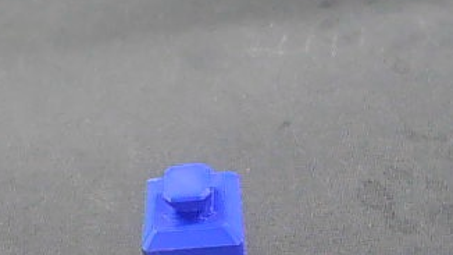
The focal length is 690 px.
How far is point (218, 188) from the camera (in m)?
0.319
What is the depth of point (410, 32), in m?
0.513
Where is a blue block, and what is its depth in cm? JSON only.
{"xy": [193, 226], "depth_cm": 30.3}
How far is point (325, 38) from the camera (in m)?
0.524
